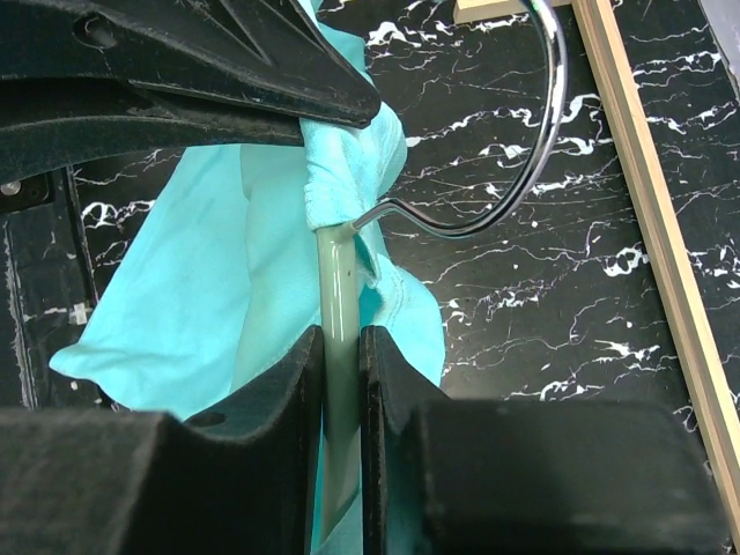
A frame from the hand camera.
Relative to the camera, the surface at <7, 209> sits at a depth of 0.460 meters.
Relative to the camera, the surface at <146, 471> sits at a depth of 0.031 meters.
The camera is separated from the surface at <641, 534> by 0.029 meters.
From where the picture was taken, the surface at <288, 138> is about 0.146 meters away.
